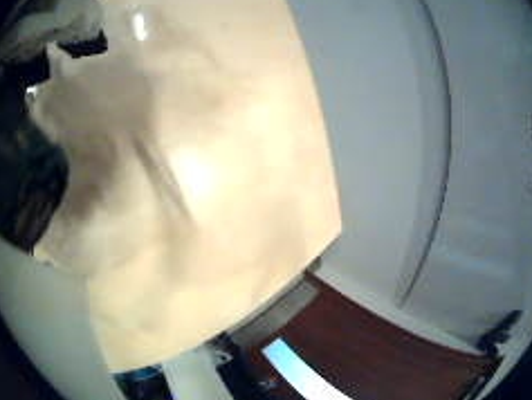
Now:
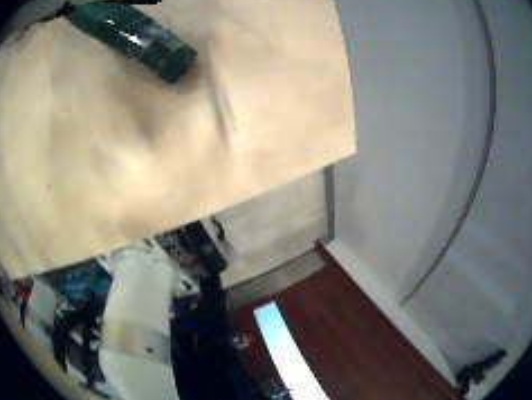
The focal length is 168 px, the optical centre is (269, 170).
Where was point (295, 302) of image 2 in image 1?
[299, 332]
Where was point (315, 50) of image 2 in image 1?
[308, 171]
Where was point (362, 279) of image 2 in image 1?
[357, 295]
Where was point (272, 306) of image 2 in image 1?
[279, 342]
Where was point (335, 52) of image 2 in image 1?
[322, 164]
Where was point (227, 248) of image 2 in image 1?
hidden
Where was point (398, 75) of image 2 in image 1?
[357, 119]
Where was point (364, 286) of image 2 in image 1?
[360, 300]
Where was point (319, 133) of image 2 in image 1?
[315, 230]
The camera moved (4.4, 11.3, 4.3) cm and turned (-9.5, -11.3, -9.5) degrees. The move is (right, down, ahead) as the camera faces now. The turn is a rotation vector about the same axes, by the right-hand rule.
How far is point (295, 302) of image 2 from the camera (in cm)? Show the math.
Match in image 1: (299, 332)
Lens distortion: too large to triangulate
Estimated depth ≈ 107.2 cm
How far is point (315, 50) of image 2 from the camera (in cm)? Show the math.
Match in image 1: (308, 171)
Lens distortion: too large to triangulate
Estimated depth ≈ 16.2 cm
